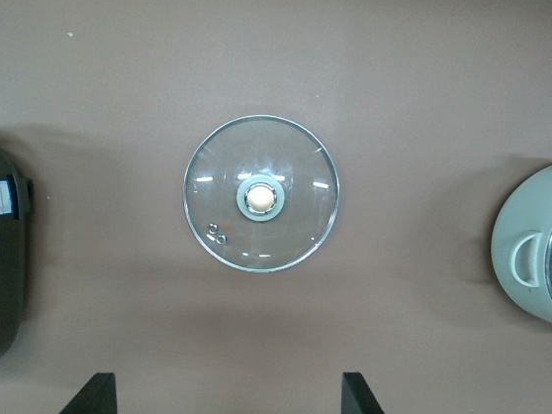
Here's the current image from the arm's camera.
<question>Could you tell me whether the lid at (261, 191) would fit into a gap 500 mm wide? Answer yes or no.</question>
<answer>Yes.</answer>
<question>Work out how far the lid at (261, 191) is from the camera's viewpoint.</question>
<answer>575 mm.</answer>
